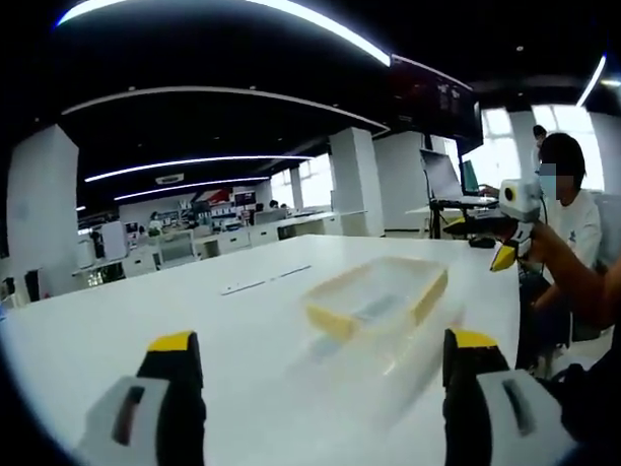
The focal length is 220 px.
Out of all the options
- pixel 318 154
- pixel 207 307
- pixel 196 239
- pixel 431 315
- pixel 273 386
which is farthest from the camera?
pixel 318 154

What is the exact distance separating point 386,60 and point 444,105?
5.563 ft

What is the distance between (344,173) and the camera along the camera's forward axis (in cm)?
457.1

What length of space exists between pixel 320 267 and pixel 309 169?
18.510 ft

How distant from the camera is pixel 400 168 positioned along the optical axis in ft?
15.279

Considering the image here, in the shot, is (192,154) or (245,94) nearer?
(245,94)

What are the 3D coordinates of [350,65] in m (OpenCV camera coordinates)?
(0.530, -2.356, 2.288)

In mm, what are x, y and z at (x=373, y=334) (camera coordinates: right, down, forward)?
(56, 90, 169)

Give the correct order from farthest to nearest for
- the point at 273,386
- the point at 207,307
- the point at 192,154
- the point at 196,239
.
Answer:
the point at 192,154 > the point at 196,239 > the point at 207,307 > the point at 273,386

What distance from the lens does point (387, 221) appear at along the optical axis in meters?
5.110

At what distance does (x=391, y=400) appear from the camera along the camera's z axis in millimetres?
146

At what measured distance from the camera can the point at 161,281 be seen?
67.6 centimetres

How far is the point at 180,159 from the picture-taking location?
4.218 metres

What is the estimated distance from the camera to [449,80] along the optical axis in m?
0.696

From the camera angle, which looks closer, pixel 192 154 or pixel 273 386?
pixel 273 386

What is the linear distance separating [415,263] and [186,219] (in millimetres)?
6577

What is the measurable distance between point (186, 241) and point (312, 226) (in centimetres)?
196.3

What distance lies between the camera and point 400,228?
16.009ft

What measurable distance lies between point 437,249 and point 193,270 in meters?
0.949

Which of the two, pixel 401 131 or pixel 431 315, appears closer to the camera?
pixel 431 315

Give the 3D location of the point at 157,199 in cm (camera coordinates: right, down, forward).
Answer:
(-469.5, -103.2, 528.7)

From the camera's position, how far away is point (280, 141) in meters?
5.009

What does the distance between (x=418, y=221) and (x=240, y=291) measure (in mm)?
4828
